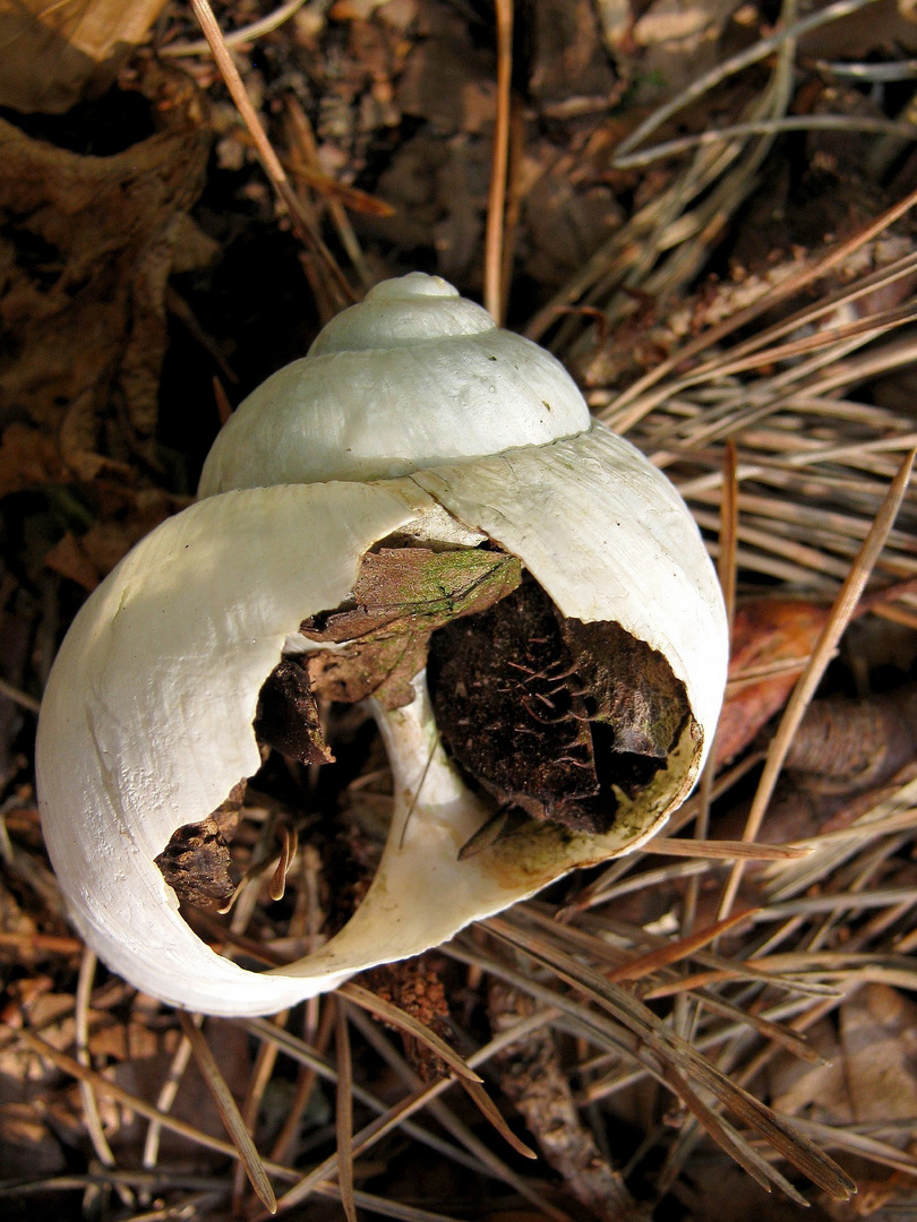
In camera coordinates, the brown dried leaf fragment near column 553, row 707 has a depth of 2.4 inches.
The photo places the point at column 280, row 258 at a depth of 3.2 inches.
The point at column 633, row 896 is at a depth of 2.9 inches.
The distance between the lens and the point at column 442, row 67 is 3.2 inches.
The z-distance from the camera to the point at column 841, row 461 is 3.0 inches.
A string stretched from the brown dried leaf fragment near column 553, row 707 to the point at column 841, row 461 would measure 1.3 inches.
